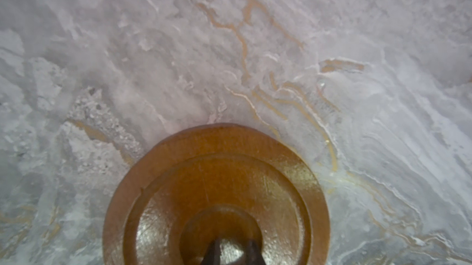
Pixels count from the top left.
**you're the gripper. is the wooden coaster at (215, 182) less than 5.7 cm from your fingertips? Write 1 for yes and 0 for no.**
1

